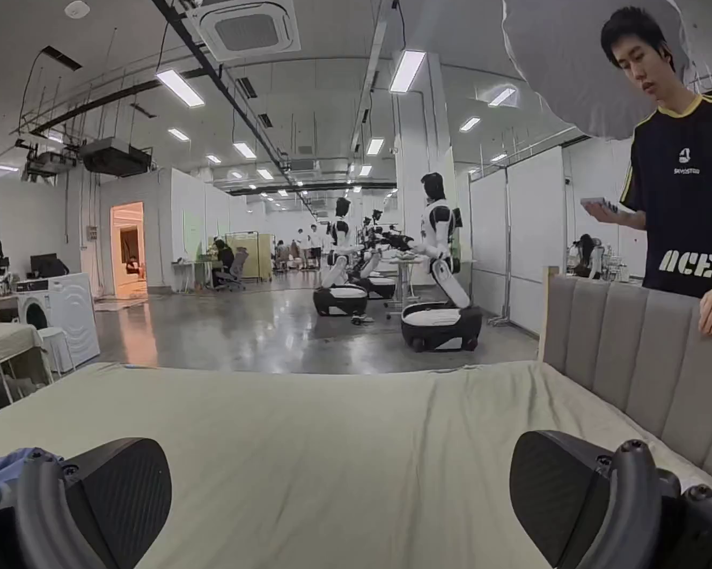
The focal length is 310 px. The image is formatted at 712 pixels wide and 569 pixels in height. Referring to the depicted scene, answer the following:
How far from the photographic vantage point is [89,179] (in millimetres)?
5358

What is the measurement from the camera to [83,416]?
60.6 cm

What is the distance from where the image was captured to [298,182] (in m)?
8.508

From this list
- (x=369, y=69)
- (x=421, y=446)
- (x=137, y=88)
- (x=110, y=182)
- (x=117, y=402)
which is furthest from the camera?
(x=110, y=182)

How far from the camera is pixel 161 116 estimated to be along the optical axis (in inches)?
265.06

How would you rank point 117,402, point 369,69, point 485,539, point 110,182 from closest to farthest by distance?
point 485,539 < point 117,402 < point 369,69 < point 110,182

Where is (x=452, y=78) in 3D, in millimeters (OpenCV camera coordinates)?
(2405, -5023, 6173)

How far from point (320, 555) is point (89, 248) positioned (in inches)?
331.46

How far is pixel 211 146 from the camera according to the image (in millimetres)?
7740

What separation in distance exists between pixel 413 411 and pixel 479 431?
0.196 m

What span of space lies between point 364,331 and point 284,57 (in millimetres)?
6045

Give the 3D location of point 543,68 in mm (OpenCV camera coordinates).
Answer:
(784, -888, 898)

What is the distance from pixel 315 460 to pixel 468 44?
287.04 inches

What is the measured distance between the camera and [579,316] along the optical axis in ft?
2.760

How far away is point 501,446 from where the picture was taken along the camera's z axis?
587 millimetres

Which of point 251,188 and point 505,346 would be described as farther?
point 251,188

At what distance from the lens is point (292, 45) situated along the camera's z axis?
2723mm

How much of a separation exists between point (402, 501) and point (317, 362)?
6.702 feet

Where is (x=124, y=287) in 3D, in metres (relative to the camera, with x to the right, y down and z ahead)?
(-6.067, 0.037, 6.495)

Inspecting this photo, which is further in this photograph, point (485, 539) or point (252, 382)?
point (252, 382)

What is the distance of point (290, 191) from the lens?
7949 millimetres

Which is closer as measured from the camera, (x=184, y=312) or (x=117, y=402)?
(x=117, y=402)

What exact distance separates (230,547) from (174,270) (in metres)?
7.443
